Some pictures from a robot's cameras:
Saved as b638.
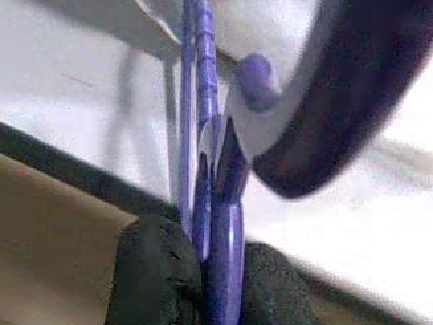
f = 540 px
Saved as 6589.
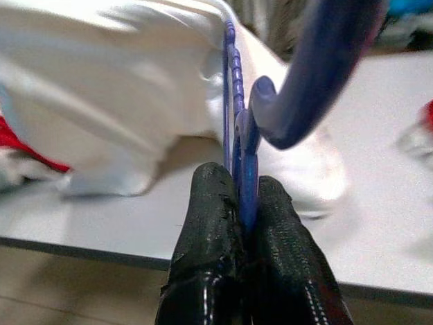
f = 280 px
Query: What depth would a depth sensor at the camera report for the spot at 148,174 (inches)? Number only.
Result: 13.2
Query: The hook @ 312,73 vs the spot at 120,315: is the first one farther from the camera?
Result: No.
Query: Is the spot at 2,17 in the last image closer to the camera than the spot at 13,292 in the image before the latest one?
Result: Yes.
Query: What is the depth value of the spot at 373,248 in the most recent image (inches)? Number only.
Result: 9.2
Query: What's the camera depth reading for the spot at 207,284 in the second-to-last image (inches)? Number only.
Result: 2.9
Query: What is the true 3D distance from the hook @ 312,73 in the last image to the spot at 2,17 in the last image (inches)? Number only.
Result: 9.0
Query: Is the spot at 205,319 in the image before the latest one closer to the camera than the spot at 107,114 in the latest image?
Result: Yes.
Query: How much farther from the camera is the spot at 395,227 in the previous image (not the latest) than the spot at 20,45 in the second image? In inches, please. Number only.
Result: 1.8
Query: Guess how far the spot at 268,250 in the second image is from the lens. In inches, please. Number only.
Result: 2.4
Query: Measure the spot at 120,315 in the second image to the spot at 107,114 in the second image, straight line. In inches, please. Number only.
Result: 34.5
